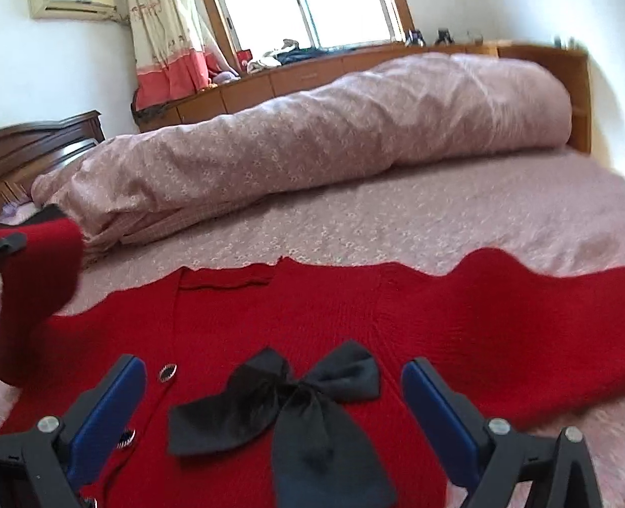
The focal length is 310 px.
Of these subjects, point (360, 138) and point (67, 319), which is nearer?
point (67, 319)

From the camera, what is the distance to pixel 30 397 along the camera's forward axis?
211 mm

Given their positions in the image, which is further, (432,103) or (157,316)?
(432,103)

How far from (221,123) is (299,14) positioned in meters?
2.343

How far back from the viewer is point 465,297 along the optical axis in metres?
0.203

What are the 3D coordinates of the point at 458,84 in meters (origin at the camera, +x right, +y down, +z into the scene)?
(0.281, -0.316, 0.469)

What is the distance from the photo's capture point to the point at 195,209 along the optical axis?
499 millimetres

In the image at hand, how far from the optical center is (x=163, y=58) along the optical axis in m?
1.910

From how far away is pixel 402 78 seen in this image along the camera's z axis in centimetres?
49.0

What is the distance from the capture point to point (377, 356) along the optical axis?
8.02 inches

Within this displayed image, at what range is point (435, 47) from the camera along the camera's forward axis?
1680 millimetres

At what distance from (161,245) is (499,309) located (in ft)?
1.661

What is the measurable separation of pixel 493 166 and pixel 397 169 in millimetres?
180

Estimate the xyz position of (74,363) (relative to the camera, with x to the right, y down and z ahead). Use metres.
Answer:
(-0.268, 0.124, 0.260)

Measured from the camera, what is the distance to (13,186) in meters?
0.924

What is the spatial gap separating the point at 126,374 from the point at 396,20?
2.768 metres

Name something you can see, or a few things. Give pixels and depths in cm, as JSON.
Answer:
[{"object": "rolled pink quilt", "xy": [335, 127], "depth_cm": 45.3}, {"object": "black bow", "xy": [300, 425], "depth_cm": 16.8}, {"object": "bed", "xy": [462, 208], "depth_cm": 37.0}, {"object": "red cardigan", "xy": [285, 319], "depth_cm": 26.8}]

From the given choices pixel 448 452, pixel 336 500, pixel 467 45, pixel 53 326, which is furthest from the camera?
pixel 467 45
